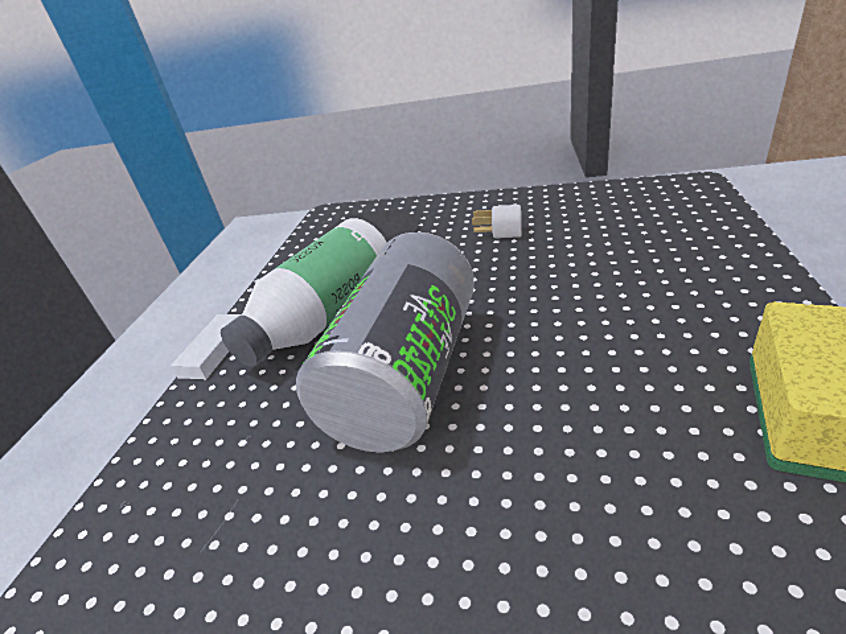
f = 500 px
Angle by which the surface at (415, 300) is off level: 34 degrees
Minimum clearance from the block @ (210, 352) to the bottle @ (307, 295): 22 mm
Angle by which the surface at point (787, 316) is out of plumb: 90 degrees
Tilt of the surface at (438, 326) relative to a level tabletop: 64 degrees
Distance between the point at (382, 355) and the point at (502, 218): 225 mm
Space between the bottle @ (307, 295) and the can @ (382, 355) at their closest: 18 mm
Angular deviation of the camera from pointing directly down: 55 degrees
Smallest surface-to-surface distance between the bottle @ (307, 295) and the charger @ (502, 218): 83 mm
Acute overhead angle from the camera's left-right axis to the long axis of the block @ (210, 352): 77 degrees
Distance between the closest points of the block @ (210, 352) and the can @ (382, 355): 102 mm
